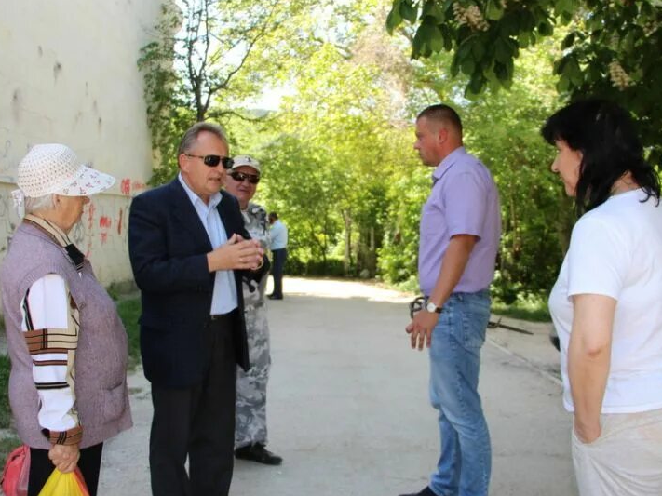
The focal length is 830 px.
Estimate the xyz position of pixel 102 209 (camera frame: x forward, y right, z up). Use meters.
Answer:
(15.00, -4.11, 0.69)

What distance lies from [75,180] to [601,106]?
6.05 ft

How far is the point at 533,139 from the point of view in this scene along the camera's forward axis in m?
16.5

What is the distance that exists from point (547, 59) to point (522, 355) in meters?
7.38

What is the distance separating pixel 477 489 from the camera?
434 cm

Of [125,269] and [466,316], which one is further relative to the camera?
[125,269]

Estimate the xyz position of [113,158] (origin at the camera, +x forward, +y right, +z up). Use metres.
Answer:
(15.55, -4.07, 1.67)

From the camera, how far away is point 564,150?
9.27ft

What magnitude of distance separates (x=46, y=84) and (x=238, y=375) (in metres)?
7.89

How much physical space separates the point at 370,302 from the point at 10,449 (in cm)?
1318

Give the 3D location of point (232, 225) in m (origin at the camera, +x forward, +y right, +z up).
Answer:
(4.33, -0.51, 0.12)

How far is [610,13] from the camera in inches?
253

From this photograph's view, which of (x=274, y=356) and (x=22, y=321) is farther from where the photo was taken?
(x=274, y=356)

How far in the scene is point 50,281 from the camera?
2.81m

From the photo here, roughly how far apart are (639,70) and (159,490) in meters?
4.62

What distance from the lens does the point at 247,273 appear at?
4.43m

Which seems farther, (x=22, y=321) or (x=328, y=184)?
(x=328, y=184)

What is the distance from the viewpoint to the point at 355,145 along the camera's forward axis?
22713mm

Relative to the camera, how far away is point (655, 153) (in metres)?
6.41

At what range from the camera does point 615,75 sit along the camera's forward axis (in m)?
6.02

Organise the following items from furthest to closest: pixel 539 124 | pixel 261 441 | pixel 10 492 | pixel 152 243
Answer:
pixel 539 124, pixel 261 441, pixel 152 243, pixel 10 492

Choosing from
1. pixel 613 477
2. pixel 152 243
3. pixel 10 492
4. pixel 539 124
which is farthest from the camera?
pixel 539 124

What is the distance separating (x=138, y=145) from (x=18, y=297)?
1499 centimetres
